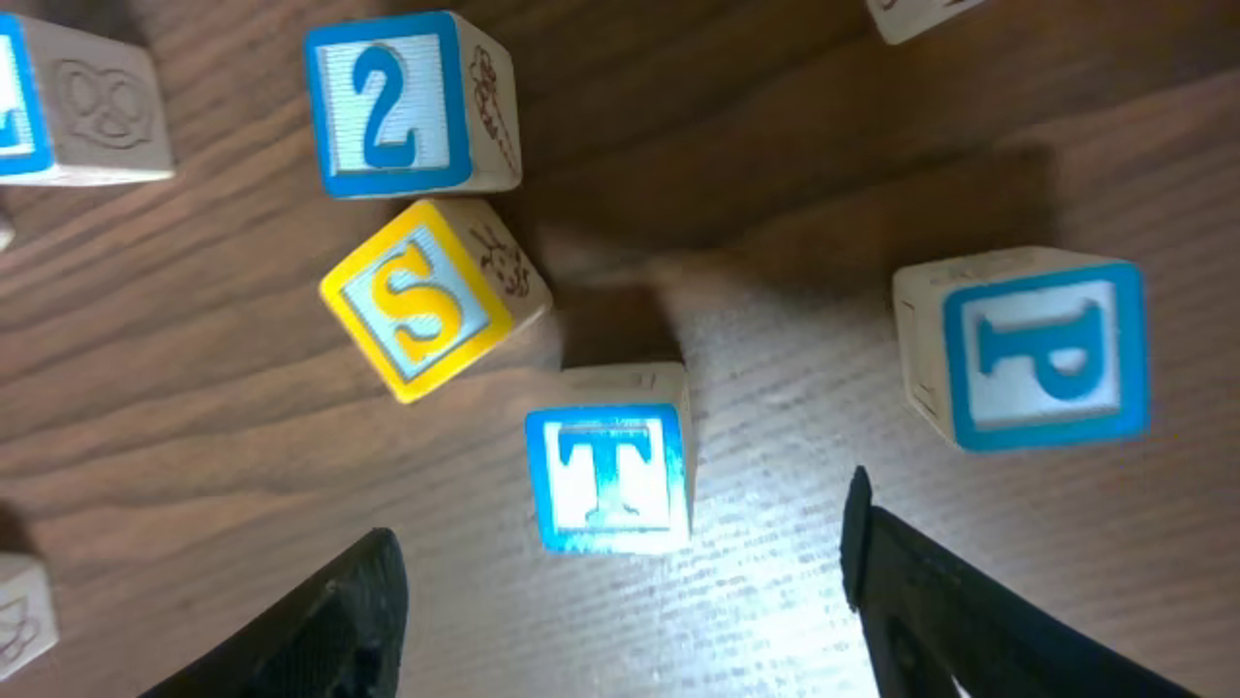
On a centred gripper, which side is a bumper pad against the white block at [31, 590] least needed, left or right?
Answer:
Right.
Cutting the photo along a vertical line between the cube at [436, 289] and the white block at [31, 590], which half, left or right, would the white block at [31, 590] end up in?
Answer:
Left.
